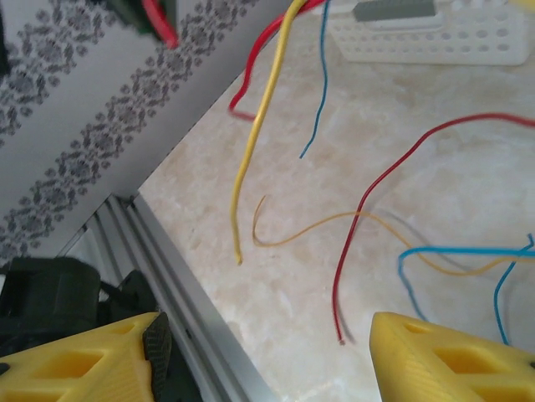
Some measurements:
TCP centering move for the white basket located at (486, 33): 0.18 m to the right and 0.08 m up.
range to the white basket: 0.27 m.
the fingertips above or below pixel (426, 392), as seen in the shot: Above.
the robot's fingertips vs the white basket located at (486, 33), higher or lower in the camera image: Lower.
